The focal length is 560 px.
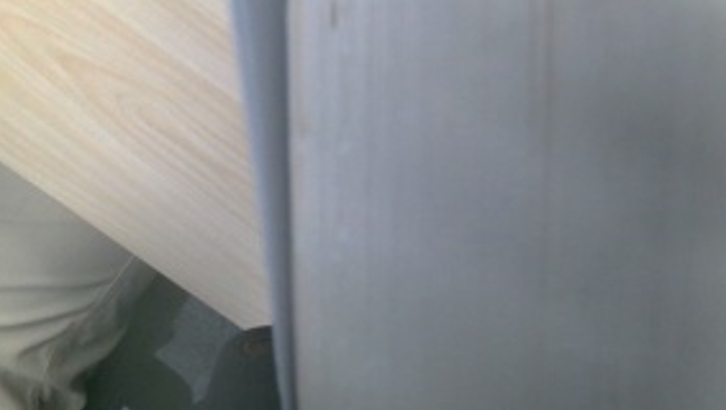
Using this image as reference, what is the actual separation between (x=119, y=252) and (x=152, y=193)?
0.354 feet

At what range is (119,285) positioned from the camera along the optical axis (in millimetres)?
427

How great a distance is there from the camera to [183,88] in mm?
319

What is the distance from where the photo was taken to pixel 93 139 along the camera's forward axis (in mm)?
329

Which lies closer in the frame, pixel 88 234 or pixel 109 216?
pixel 109 216

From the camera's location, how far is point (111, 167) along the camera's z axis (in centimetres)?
33.0

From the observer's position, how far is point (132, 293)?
1.472 ft

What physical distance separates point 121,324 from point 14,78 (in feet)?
0.73

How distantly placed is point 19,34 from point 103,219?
0.11m

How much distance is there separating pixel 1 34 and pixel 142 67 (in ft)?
0.27

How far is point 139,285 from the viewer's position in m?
0.45

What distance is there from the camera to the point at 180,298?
0.53 meters

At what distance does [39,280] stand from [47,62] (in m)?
0.16

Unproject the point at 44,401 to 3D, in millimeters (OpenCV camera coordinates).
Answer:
(-250, 155, 450)

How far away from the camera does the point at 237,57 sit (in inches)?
12.30

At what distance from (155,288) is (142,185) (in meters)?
0.21

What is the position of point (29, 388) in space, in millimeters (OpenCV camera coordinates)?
(-253, 140, 436)

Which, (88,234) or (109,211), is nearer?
(109,211)

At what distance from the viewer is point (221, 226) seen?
1.070 ft

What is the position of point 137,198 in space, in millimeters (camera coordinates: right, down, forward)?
(-129, -3, 331)
